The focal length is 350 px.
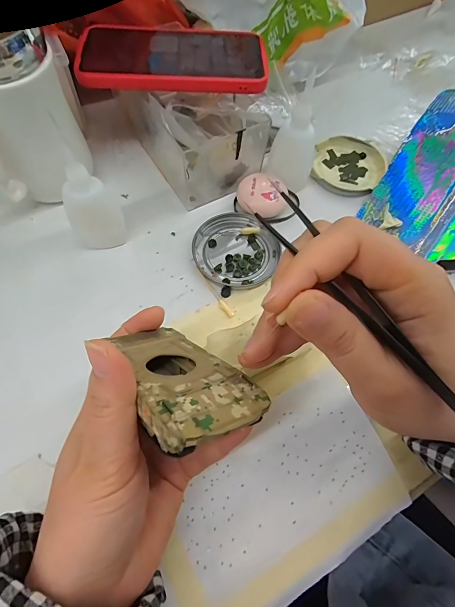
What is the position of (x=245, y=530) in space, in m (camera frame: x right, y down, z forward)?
(0.012, 0.148, 0.225)

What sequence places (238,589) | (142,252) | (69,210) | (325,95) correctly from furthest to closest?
(325,95)
(142,252)
(69,210)
(238,589)

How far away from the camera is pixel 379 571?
0.36m

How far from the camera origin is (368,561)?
364 millimetres

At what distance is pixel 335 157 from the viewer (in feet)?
1.25

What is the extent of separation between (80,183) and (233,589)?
0.951 feet

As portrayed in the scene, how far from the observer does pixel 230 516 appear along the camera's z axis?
228 mm

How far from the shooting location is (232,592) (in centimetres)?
21.0

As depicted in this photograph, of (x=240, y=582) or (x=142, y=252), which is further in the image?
(x=142, y=252)

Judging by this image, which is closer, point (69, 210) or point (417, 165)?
point (69, 210)

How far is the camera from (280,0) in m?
0.33

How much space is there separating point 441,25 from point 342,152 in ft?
1.12

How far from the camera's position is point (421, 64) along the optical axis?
0.45 m

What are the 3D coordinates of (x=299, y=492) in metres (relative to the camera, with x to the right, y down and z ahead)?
(0.049, 0.130, 0.236)

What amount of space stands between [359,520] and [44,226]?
13.90 inches

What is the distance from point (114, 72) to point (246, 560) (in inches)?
15.42

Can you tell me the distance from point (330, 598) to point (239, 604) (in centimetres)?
16.0

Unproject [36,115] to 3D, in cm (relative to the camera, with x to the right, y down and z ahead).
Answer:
(-14.9, -14.7, 26.9)

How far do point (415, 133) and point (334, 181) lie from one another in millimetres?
97

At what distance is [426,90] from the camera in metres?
0.43

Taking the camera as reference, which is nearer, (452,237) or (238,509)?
(238,509)

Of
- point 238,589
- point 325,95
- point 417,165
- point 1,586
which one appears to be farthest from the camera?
point 325,95

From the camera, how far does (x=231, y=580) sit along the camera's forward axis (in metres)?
0.21
